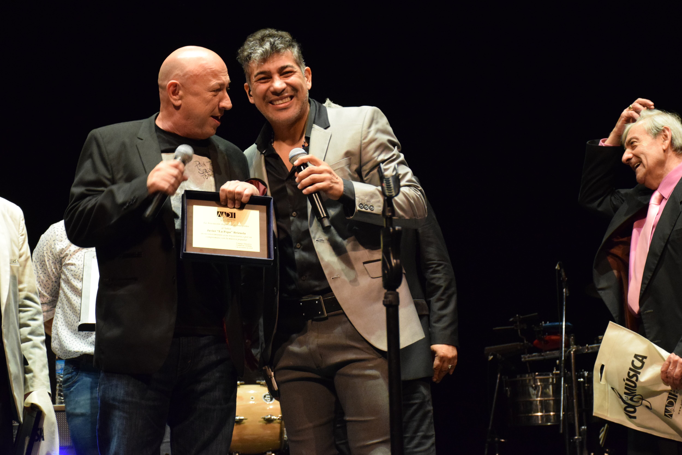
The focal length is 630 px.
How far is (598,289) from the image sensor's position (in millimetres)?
2893

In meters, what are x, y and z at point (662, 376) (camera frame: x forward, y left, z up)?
(2.36, -1.20, -0.55)

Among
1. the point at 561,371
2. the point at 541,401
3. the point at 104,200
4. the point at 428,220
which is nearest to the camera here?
the point at 104,200

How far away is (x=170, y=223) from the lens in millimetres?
1791

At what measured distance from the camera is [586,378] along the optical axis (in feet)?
18.6

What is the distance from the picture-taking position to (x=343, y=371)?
188cm

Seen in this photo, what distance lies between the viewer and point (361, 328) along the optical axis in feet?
6.11

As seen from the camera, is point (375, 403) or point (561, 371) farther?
point (561, 371)

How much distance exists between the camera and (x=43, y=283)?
3.30 m

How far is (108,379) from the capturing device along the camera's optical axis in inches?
66.4

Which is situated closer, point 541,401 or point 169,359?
point 169,359

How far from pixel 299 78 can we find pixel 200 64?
32 centimetres

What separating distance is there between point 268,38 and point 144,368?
3.67 feet

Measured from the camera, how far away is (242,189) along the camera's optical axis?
1758mm

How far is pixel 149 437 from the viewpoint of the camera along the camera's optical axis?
5.54ft

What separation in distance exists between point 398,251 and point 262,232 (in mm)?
446

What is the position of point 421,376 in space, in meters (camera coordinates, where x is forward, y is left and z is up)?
(2.54, -0.32, -0.60)

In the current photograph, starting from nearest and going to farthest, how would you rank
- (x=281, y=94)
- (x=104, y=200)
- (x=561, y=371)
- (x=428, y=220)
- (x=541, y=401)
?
(x=104, y=200)
(x=281, y=94)
(x=428, y=220)
(x=561, y=371)
(x=541, y=401)

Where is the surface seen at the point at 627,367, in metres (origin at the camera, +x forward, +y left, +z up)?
(2.47, -1.12, -0.55)

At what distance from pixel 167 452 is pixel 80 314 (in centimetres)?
186

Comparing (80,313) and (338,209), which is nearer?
(338,209)

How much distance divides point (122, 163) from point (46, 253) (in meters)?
1.69

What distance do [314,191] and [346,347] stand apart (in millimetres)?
481
